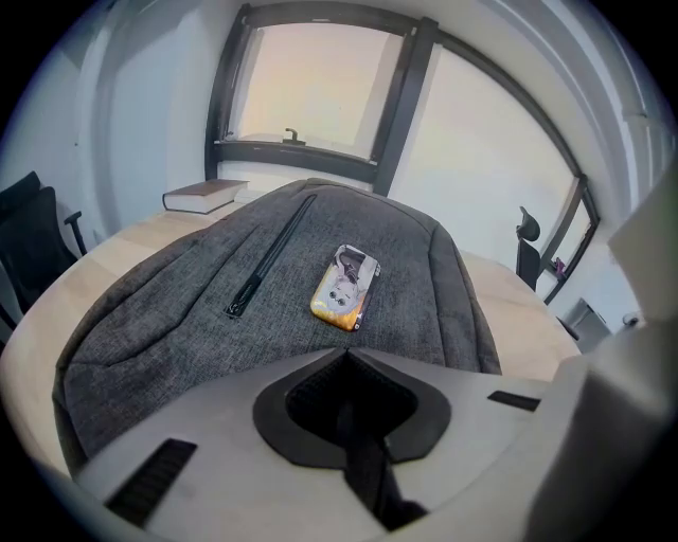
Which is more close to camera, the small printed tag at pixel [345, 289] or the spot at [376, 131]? Closer: the small printed tag at pixel [345, 289]
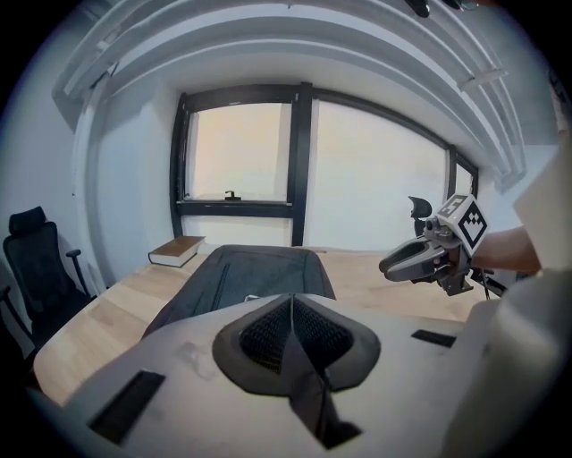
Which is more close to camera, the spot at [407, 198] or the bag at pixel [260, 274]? Closer: the bag at pixel [260, 274]
